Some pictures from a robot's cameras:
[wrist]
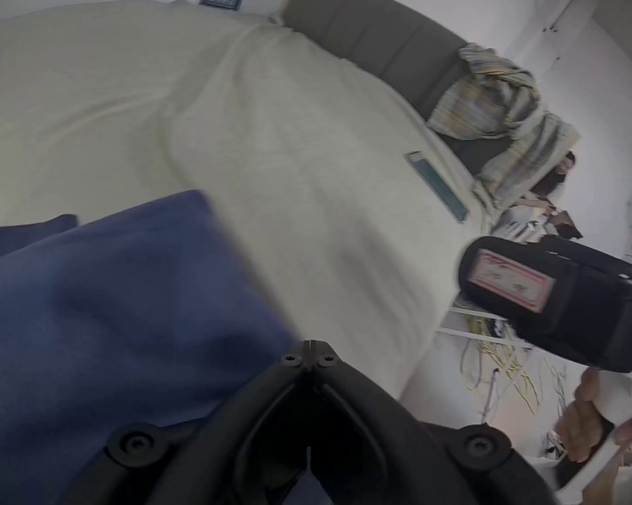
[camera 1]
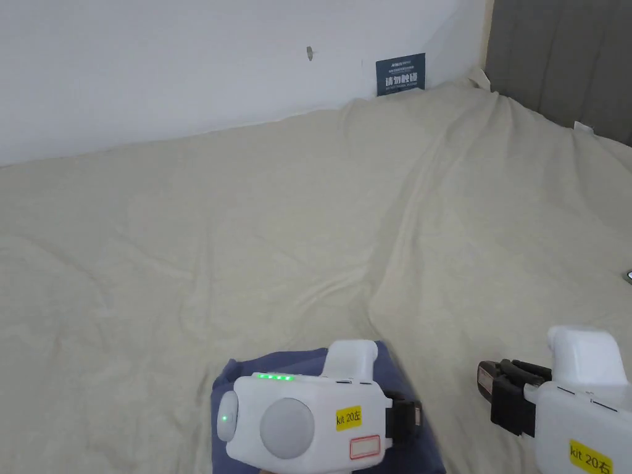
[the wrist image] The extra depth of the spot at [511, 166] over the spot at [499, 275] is 35.0 cm.
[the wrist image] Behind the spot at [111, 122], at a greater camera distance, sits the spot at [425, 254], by 13.7 cm.
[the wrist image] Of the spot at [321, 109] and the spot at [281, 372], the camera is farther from the spot at [321, 109].
